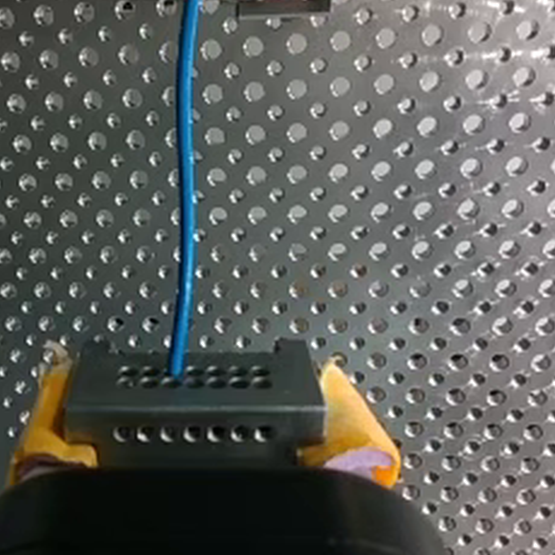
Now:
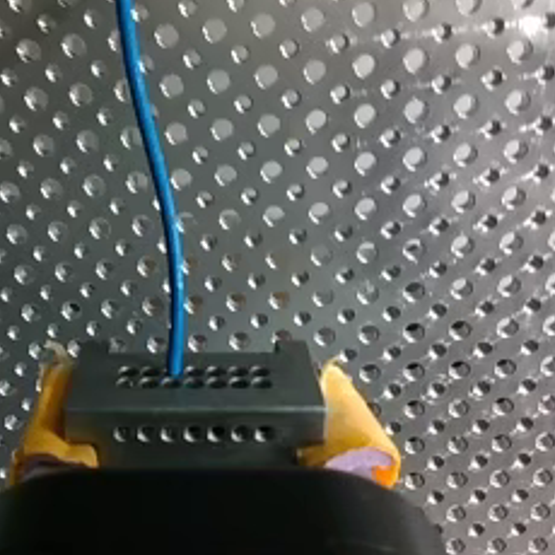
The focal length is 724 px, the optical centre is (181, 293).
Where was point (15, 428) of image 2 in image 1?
hidden
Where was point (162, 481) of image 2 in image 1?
on the gripper
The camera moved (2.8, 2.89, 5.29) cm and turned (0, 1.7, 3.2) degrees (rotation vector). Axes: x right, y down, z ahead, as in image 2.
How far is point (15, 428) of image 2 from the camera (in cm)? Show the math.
Match in image 1: hidden, so can't triangulate
Depth by eye ~ 37.8 cm
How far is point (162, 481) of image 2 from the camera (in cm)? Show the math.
Match in image 1: it moves with the camera, so can't triangulate
Depth by eye ~ 8.4 cm
